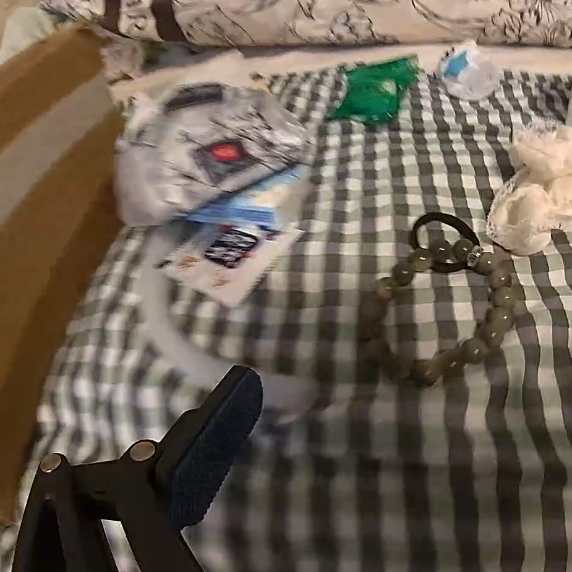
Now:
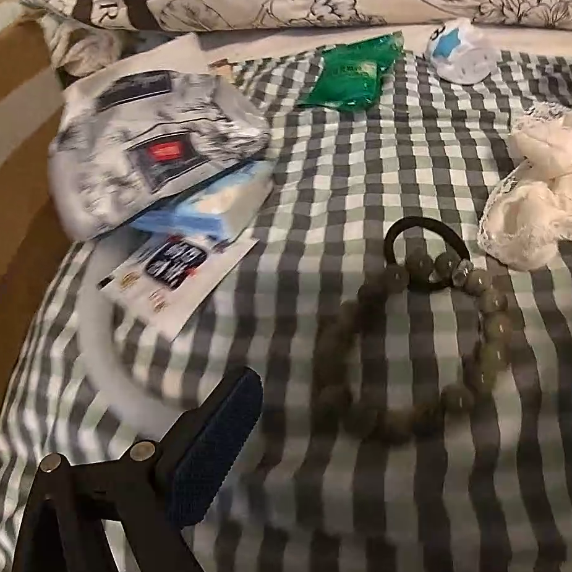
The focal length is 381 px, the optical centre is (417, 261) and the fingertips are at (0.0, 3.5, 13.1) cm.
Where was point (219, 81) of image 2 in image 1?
[263, 95]
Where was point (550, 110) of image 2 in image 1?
[546, 125]
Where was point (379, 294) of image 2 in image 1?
[408, 273]
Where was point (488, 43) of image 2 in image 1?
[492, 64]
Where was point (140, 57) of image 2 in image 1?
[191, 69]
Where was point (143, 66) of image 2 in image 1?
[196, 77]
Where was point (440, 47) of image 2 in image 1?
[450, 68]
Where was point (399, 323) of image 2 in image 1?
[425, 295]
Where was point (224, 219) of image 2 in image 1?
[276, 212]
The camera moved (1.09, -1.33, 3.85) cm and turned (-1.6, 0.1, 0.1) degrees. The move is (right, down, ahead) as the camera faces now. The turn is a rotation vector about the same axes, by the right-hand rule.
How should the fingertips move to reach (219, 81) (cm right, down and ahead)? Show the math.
Same point in image 1: (263, 95)
Lens distortion: too large to triangulate
Estimated depth: about 18.2 cm
Right of the camera: about -11.5 cm
Down from the camera: about -10.5 cm
Offset = (right, down, depth) - fingertips = (-11.5, -10.5, 18.2) - (0.0, 3.5, 13.1) = (-11.5, -14.0, 5.1) cm
Would closing now pinch that exact spot? no
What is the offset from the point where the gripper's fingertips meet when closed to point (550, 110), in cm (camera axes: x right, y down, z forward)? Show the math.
Same point in image 1: (546, 125)
Lens distortion: too large to triangulate
Estimated depth: about 18.2 cm
Right of the camera: about 7.1 cm
Down from the camera: about -8.0 cm
Offset = (right, down, depth) - fingertips = (7.1, -8.0, 18.2) - (0.0, 3.5, 13.1) = (7.1, -11.5, 5.1) cm
Would closing now pinch that exact spot? no
